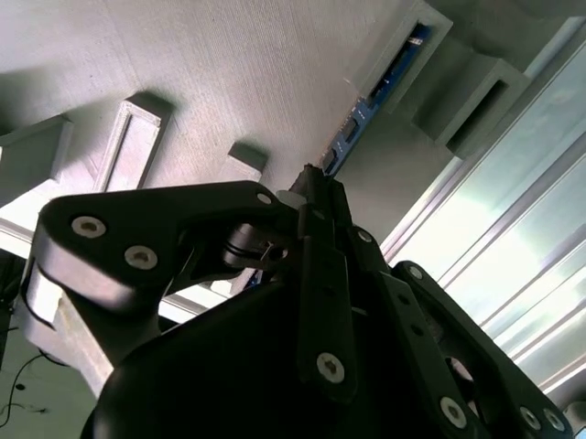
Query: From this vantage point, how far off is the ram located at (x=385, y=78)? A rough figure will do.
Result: 128 millimetres.
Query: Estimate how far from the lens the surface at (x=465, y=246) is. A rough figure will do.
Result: 195 millimetres.
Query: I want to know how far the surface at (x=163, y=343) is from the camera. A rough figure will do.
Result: 64 millimetres.
